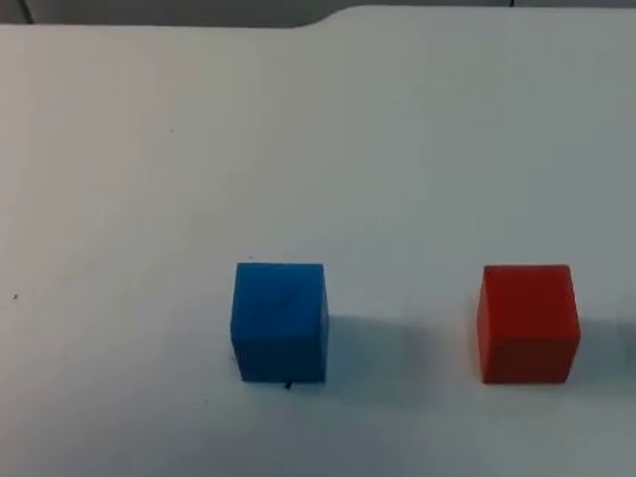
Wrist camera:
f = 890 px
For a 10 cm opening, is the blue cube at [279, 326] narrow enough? Yes
